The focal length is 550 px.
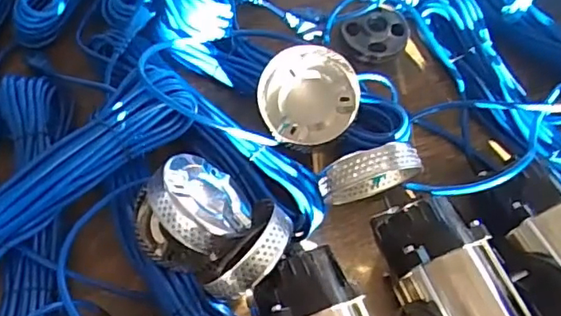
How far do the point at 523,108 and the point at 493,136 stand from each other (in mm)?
58

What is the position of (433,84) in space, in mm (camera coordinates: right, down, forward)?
(200, -95, 722)

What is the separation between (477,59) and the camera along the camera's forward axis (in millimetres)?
683

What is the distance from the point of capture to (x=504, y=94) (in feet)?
2.143

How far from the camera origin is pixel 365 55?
27.91 inches

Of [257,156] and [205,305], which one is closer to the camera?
[205,305]

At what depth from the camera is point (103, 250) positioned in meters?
0.600

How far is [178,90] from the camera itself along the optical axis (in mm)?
606

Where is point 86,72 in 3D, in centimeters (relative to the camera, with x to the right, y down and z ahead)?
(-25.7, -11.4, 73.2)

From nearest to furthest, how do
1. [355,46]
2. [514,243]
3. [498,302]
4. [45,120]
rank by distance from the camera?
[498,302] → [514,243] → [45,120] → [355,46]

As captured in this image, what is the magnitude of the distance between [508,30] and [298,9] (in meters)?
0.278

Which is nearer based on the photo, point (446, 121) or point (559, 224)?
point (559, 224)

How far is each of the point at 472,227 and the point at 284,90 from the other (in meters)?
0.247

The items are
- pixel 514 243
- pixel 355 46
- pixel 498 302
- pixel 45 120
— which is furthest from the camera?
pixel 355 46

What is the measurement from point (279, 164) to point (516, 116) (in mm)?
279

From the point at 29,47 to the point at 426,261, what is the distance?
566 millimetres

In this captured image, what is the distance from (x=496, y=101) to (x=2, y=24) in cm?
62.7

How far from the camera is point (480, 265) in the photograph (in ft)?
1.732

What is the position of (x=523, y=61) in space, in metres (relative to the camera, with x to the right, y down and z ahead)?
(0.320, -0.126, 0.727)

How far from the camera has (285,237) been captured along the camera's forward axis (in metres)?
0.510

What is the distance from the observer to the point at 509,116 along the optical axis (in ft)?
2.102

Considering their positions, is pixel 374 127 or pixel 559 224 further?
pixel 374 127

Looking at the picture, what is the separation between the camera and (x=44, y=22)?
693 millimetres
